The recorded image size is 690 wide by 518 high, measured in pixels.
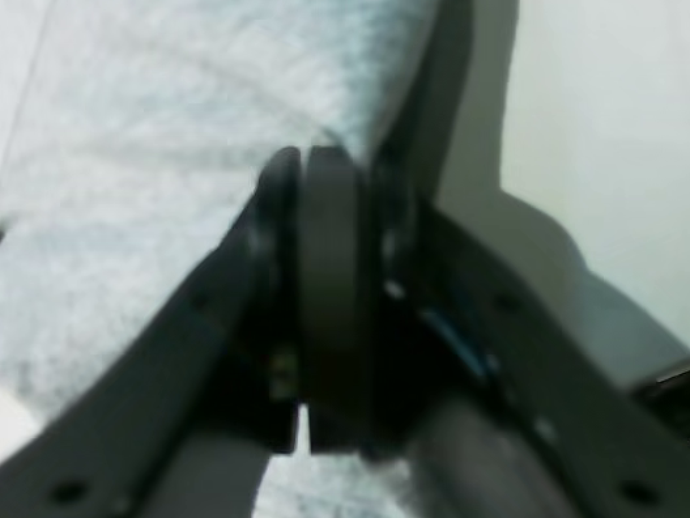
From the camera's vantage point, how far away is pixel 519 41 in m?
0.111

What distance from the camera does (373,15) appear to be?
0.114m

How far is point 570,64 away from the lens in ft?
0.348

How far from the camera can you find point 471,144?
0.117m

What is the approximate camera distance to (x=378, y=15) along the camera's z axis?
11.4 centimetres

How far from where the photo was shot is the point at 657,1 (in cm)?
9.7

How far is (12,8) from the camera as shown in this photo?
209mm
